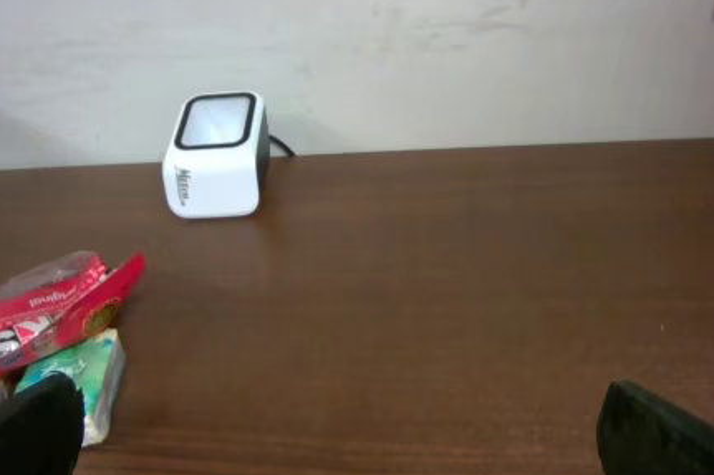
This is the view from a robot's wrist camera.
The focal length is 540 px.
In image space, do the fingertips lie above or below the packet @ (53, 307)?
Below
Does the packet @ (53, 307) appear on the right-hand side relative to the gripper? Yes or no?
No
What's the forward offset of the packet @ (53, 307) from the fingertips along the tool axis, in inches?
8.2 in
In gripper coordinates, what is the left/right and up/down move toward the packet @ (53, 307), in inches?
Left: 7.1 in; down: 4.9 in
